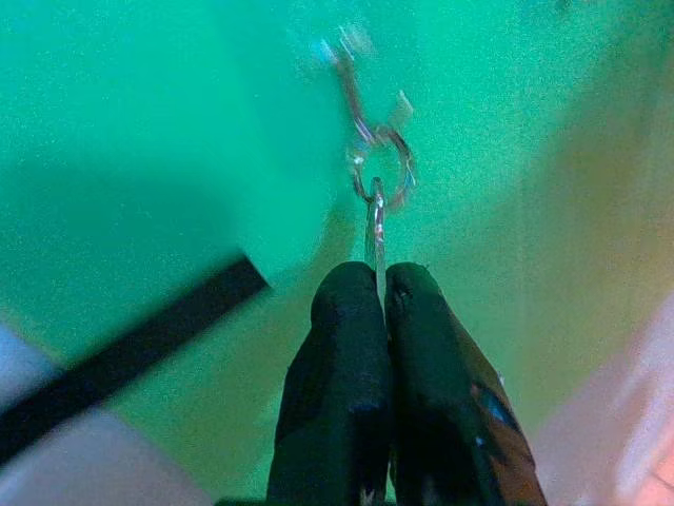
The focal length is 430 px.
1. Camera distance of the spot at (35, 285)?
roughly 8.6cm
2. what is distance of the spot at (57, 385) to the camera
roughly 9.6cm
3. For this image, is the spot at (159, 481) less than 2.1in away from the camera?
nope
